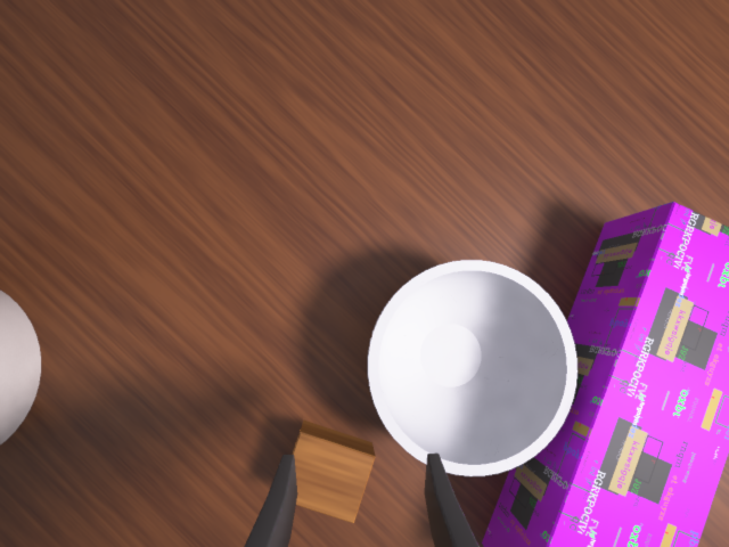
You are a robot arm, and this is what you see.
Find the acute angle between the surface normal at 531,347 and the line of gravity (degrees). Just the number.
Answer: 56
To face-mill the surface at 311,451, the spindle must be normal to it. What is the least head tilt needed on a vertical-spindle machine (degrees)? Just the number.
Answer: 0
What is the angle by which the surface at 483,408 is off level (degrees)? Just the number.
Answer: 40
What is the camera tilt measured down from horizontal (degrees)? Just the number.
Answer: 84
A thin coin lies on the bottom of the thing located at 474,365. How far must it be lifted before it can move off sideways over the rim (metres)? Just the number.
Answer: 0.039
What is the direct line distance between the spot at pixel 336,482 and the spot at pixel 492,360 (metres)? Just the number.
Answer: 0.102
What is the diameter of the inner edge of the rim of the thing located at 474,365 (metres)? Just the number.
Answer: 0.087
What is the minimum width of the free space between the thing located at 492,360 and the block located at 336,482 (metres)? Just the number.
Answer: 0.018
